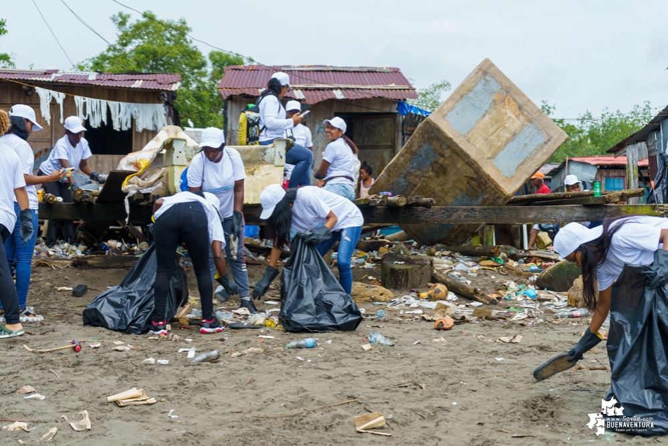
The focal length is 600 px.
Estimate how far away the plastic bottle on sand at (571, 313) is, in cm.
598.0
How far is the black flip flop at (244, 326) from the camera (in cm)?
514.8
